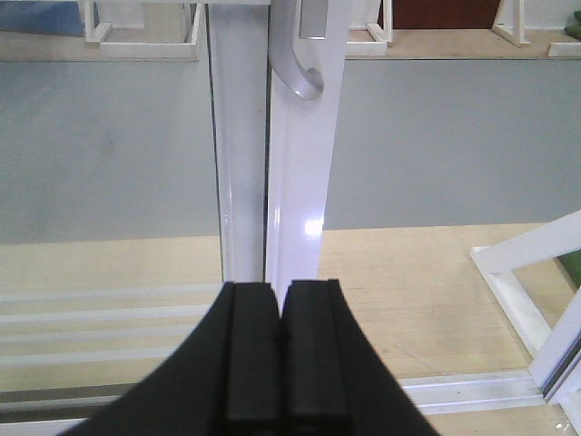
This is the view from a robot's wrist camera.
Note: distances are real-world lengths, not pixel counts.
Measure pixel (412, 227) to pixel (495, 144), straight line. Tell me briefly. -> I get 0.79 metres.
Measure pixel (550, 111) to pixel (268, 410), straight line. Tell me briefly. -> I get 2.57 metres.
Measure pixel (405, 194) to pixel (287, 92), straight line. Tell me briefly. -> I get 1.25 metres.
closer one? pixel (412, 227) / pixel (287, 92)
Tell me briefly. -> Pretty sure it's pixel (287, 92).
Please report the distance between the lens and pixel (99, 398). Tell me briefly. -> The camera is 0.90 metres from pixel (99, 398).
